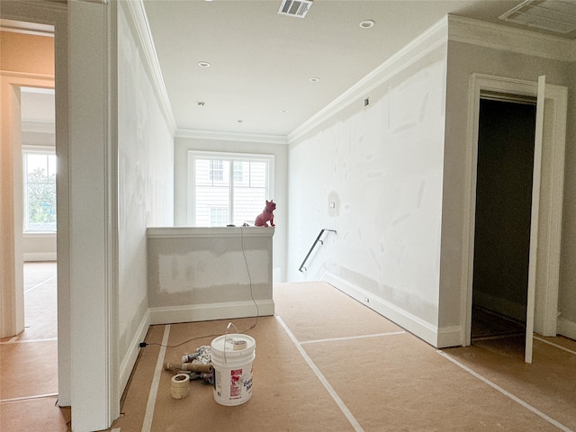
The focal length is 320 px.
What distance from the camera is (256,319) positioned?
3.59 m

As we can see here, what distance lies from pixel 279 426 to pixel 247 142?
6600mm

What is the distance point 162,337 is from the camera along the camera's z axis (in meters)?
3.04

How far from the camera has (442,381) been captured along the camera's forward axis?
7.78 ft

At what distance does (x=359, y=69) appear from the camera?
382cm

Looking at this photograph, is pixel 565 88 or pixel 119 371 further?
pixel 565 88

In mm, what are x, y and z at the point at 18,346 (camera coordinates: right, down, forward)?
(-2469, 1191, 2934)

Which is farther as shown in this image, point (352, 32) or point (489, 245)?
point (489, 245)

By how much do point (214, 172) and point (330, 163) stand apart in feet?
11.2

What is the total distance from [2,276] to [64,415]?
183 centimetres

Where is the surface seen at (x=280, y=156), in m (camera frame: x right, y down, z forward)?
(-0.19, -1.46, 7.82)

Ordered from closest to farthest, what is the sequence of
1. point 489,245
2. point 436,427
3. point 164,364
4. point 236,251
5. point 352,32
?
point 436,427
point 164,364
point 352,32
point 236,251
point 489,245

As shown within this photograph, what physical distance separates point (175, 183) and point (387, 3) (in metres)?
5.95

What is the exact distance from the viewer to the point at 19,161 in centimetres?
321

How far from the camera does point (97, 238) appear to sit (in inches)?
71.6

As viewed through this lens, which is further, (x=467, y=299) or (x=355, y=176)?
(x=355, y=176)

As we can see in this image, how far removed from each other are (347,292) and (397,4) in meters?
3.43

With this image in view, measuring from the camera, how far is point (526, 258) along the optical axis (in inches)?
151

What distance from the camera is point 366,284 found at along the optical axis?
4.09 metres

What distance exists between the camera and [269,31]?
2992 mm

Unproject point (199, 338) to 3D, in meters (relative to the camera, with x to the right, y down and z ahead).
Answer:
(-0.84, 1.16, 3.03)

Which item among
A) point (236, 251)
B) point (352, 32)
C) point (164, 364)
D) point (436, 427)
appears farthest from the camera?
point (236, 251)

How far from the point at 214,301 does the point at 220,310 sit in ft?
0.40
